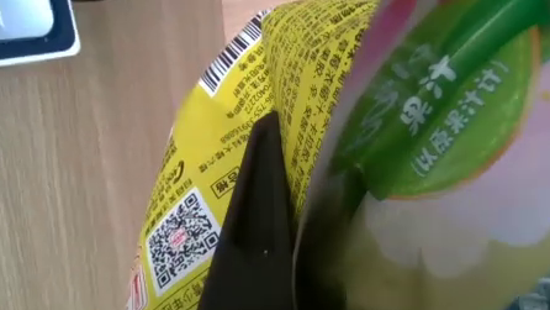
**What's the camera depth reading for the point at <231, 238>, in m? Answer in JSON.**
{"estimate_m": 0.083}

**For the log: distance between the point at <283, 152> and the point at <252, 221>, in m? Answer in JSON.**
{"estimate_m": 0.022}

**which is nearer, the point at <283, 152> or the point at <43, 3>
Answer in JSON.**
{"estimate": "point at <283, 152>"}

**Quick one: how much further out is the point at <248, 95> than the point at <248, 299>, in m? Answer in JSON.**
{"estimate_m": 0.060}

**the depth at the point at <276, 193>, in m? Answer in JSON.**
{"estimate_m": 0.091}

